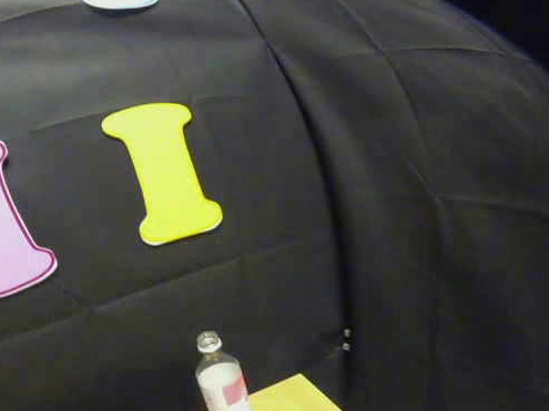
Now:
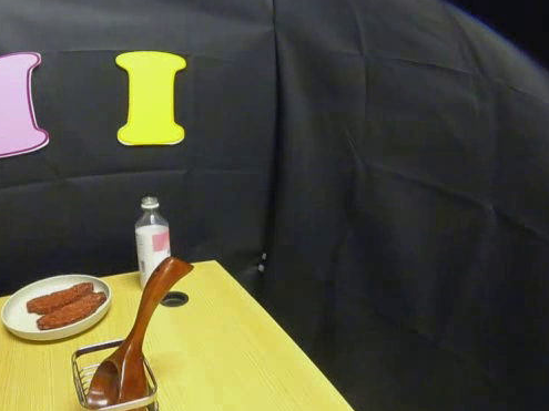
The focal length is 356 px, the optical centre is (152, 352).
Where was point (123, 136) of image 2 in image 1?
[148, 234]
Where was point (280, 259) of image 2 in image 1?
[367, 334]
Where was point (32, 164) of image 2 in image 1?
[47, 296]
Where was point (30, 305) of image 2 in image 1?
out of view
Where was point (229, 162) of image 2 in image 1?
[284, 233]
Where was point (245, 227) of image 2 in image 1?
[320, 307]
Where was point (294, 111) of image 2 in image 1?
[334, 145]
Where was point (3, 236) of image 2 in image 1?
[42, 385]
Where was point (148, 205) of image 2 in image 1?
[206, 347]
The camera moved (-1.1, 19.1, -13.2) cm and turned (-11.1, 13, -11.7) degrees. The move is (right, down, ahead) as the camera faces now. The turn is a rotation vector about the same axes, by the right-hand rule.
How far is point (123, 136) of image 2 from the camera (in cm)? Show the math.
In image 1: (148, 234)
Lens distortion: too large to triangulate
Depth ≈ 64.4 cm
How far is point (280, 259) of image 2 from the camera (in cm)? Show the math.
In image 1: (367, 334)
Lens distortion: too large to triangulate
Depth ≈ 93.1 cm
